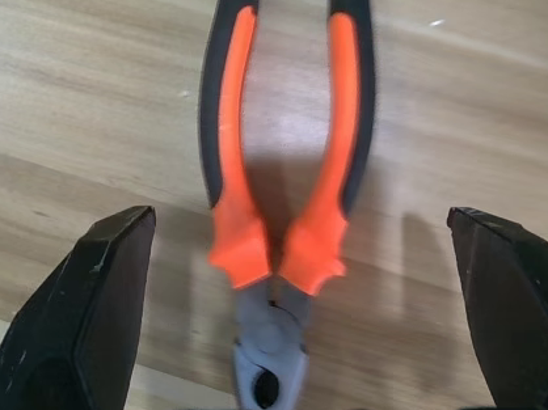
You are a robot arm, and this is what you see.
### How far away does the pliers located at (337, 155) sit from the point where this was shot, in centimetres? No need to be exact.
The camera is 16 centimetres from the pliers located at (337, 155).

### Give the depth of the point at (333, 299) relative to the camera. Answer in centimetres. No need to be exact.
Somewhere near 18 centimetres.

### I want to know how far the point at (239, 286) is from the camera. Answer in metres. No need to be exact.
About 0.16 metres from the camera.

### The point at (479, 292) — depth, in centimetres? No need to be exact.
Estimated at 11 centimetres.

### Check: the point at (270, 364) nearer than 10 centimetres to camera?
no

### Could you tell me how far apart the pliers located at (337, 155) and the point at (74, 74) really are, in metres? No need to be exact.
~0.10 metres

